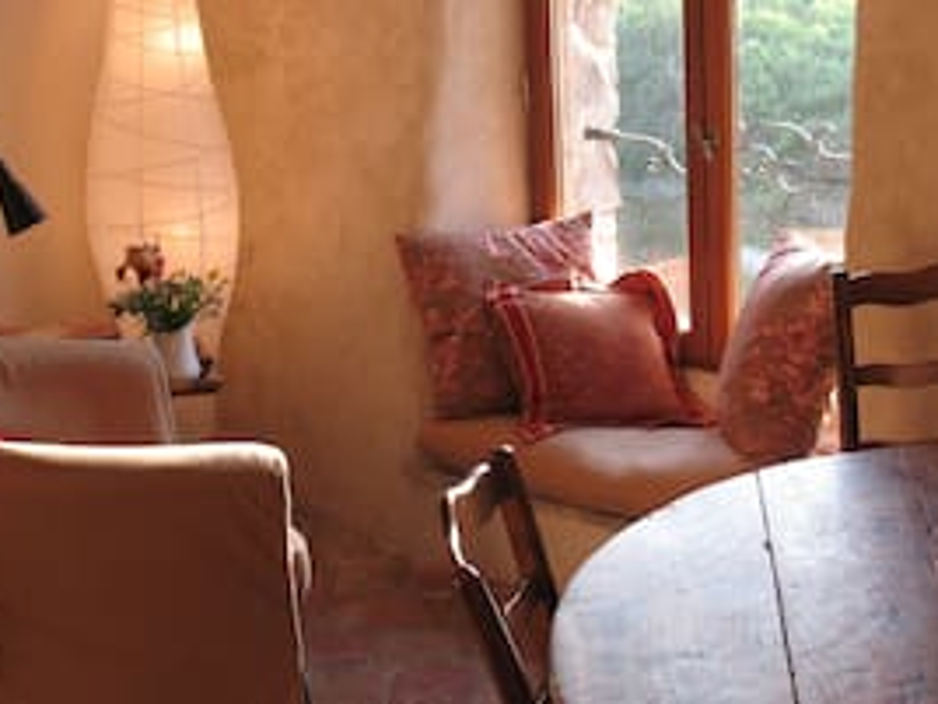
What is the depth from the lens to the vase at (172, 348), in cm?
373.4
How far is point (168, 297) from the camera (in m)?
3.680
